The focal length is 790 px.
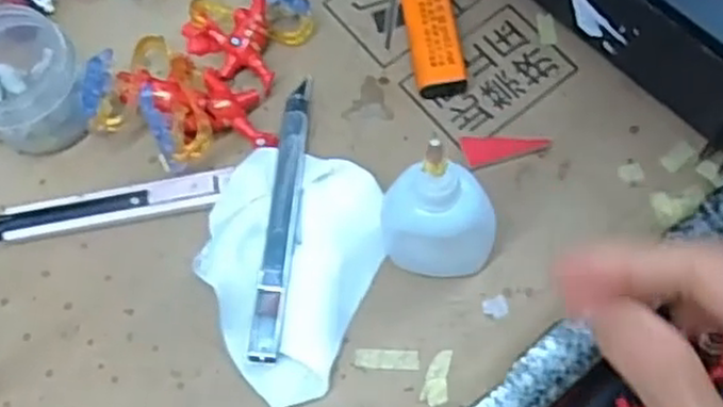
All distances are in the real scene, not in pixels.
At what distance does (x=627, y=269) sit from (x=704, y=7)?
0.11 metres

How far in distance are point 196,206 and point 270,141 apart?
0.149 ft

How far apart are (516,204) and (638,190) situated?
5.4cm

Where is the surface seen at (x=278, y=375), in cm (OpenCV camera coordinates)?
(-3.3, 6.9, 32.0)

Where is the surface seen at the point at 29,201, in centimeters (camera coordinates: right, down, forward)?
(-15.0, -0.1, 36.9)

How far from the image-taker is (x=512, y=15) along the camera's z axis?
1.268 feet

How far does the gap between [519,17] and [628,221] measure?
0.380 ft

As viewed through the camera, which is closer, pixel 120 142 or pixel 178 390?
pixel 178 390

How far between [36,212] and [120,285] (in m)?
0.05

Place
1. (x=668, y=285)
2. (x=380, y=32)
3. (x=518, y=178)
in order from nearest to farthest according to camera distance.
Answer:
1. (x=668, y=285)
2. (x=518, y=178)
3. (x=380, y=32)

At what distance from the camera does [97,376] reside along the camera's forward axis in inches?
13.21

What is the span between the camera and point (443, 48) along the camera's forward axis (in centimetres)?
36.7

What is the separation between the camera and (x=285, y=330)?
0.33 metres

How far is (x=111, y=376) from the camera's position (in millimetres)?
334

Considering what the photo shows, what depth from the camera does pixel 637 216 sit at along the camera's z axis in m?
0.34

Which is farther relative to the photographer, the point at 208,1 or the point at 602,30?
the point at 208,1

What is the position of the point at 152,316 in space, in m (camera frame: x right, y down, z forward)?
(-0.088, 0.048, 0.343)

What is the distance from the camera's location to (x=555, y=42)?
37.8 cm

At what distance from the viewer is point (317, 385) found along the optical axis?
0.32 m

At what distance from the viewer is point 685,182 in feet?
1.12

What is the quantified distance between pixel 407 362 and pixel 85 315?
0.456 ft

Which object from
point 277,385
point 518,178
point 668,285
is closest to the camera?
point 668,285

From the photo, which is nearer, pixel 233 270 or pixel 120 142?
pixel 233 270
